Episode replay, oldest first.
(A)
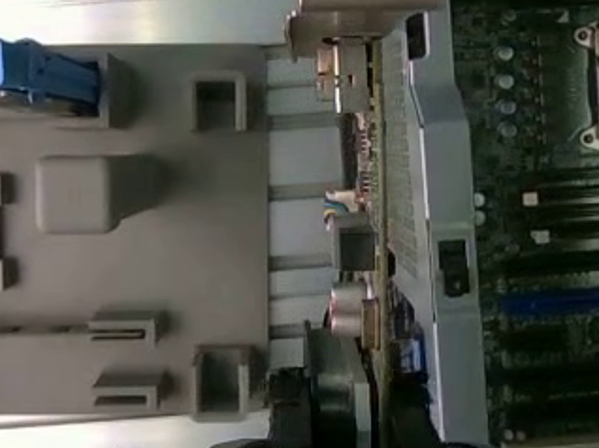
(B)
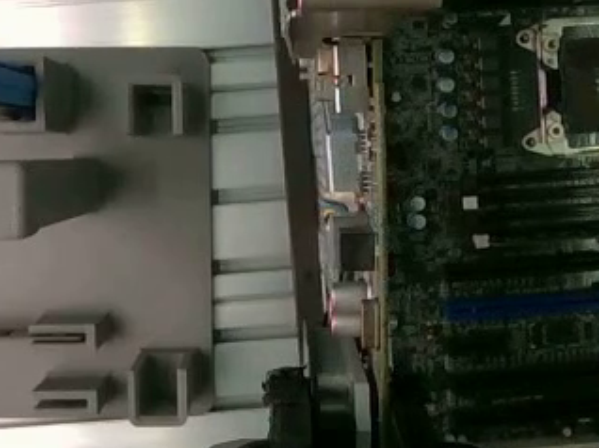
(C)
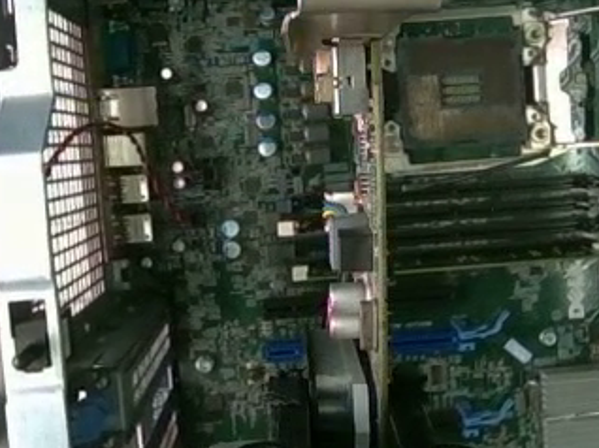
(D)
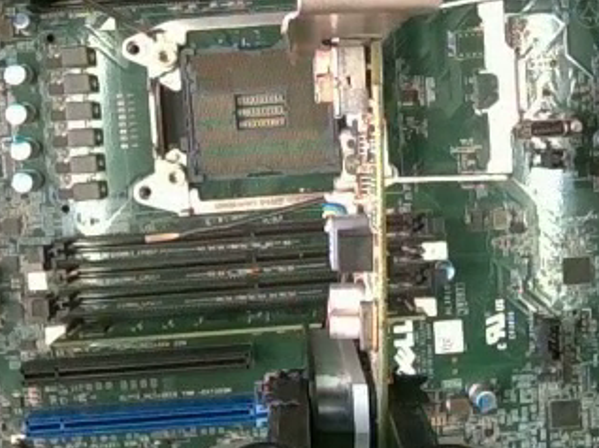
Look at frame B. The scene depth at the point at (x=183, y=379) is 38.8 cm.
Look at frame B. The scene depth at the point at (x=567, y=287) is 40.7 cm.
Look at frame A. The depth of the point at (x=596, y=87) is 39.4 cm.
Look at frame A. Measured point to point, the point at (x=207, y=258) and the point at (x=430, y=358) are 18.1 cm apart.
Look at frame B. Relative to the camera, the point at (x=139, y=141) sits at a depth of 41.1 cm.
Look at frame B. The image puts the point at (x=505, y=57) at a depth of 39.3 cm.
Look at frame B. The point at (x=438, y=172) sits 40.0 cm from the camera.
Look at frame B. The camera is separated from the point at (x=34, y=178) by 28.8 cm.
